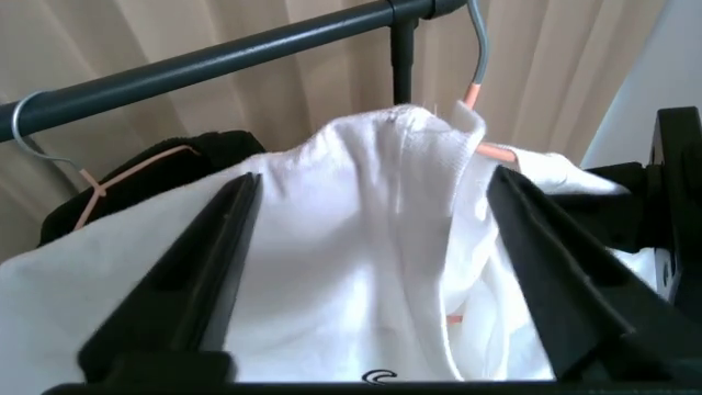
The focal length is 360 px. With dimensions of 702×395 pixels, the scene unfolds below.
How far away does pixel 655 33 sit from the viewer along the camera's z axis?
2.370 ft

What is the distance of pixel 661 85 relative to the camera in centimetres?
74.8

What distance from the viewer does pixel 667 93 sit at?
0.747 meters

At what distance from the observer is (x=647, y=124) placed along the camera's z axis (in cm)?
81.1

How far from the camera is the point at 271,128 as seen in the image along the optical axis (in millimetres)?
696

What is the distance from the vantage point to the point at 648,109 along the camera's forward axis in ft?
2.604

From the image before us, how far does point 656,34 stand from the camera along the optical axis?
0.715m

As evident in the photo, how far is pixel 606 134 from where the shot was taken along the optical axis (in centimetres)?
89.6
